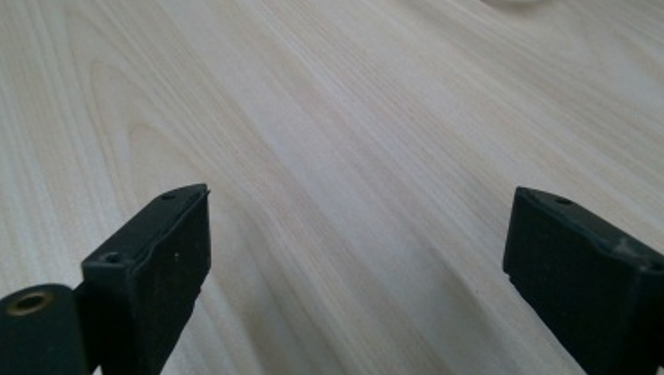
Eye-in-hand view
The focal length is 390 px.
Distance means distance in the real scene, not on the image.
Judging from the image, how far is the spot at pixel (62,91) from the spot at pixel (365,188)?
13.0 cm

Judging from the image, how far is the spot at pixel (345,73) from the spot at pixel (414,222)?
6.9 cm

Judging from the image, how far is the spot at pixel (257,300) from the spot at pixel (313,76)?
9.0 cm

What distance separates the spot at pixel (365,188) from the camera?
13.4 cm

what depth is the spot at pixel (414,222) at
12.8 cm

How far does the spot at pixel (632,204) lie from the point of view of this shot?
13.1 cm

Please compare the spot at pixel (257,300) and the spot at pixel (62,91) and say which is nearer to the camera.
The spot at pixel (257,300)

